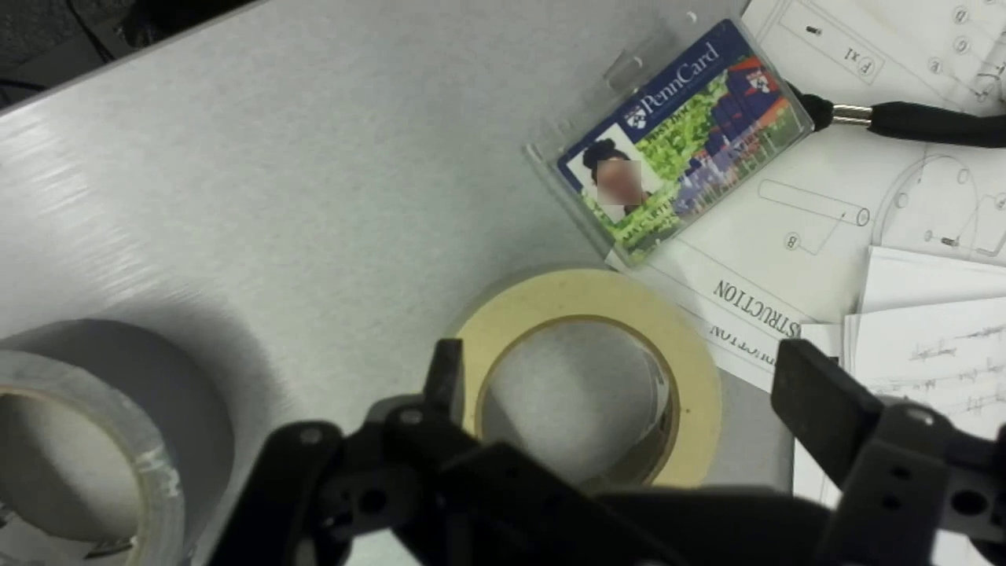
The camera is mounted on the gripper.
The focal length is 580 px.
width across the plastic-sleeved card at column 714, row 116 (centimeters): 5.6
